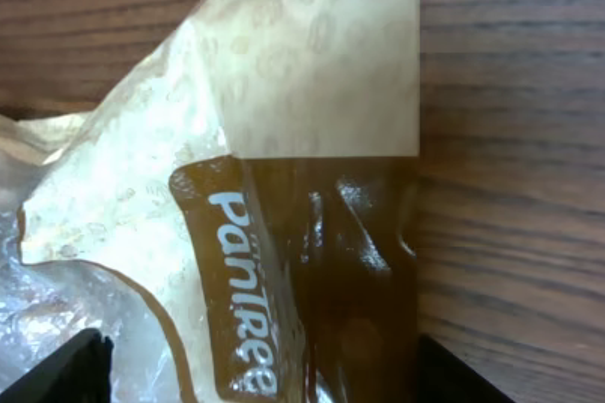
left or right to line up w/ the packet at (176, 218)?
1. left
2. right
1. left
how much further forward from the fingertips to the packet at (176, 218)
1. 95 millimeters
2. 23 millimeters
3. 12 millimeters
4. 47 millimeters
4. 47 millimeters
